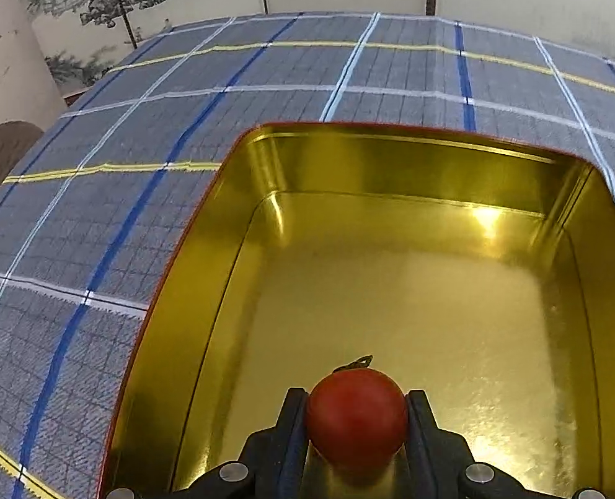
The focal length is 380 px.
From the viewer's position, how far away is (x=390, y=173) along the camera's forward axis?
0.614 ft

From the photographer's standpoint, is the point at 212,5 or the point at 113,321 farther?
the point at 212,5

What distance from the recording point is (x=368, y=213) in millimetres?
197

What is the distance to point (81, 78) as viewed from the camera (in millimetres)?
1224

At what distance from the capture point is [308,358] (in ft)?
0.507

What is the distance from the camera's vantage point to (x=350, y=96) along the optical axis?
0.927 ft

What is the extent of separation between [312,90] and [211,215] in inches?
7.44

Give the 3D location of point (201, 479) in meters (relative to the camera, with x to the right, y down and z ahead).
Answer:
(-0.025, 0.049, 0.071)

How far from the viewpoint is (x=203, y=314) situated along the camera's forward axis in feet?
0.506

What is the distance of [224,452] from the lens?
0.133m

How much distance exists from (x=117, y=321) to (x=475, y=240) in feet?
0.624

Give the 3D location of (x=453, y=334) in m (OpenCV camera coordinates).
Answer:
(0.063, 0.036, 0.152)

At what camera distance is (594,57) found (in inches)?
13.52

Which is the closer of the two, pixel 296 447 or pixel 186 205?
pixel 296 447

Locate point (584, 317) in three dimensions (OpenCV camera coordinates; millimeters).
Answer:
(130, 29, 142)

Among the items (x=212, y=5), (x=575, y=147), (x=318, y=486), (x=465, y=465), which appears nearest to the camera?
(x=465, y=465)

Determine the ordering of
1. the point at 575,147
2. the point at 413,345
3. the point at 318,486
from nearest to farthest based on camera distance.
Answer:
the point at 318,486 → the point at 413,345 → the point at 575,147

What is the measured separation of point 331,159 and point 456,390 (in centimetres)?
12.3

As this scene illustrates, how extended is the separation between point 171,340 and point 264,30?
421 mm

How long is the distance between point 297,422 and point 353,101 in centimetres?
24.6

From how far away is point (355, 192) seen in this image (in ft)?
0.662

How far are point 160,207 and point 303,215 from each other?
0.096m

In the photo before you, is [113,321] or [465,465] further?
[113,321]
